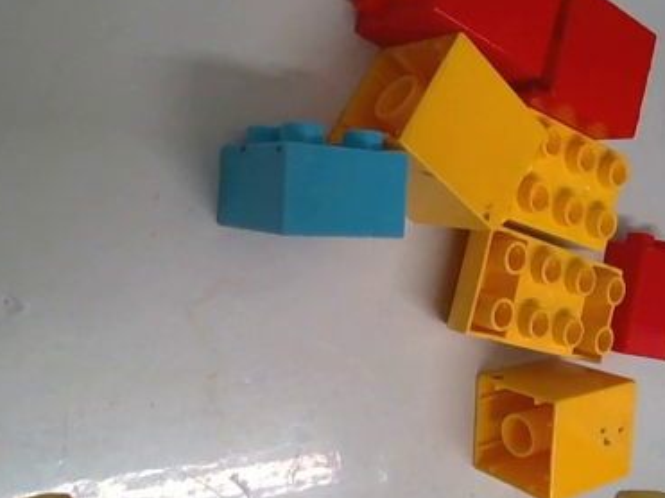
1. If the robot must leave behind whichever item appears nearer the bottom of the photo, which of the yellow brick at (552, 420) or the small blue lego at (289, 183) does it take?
The small blue lego
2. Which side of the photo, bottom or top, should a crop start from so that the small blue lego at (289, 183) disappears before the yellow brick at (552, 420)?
Top
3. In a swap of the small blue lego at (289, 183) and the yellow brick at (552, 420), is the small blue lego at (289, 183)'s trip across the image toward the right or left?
Right
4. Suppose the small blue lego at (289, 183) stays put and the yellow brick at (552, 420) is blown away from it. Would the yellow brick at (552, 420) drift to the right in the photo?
Yes
